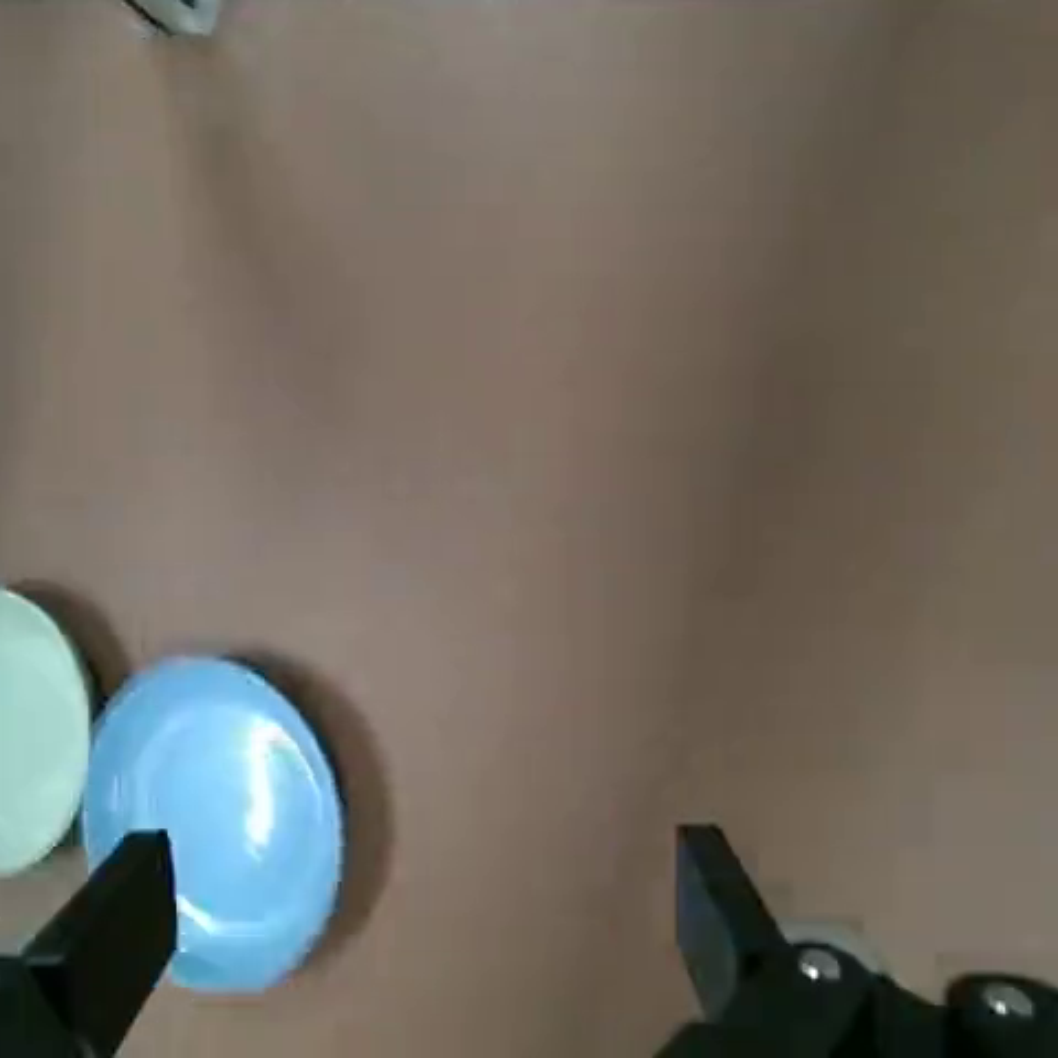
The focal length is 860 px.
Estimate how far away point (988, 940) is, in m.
0.380
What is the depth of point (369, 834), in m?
0.500
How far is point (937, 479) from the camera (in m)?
0.396
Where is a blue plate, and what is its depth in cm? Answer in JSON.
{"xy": [203, 754], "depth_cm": 54.0}
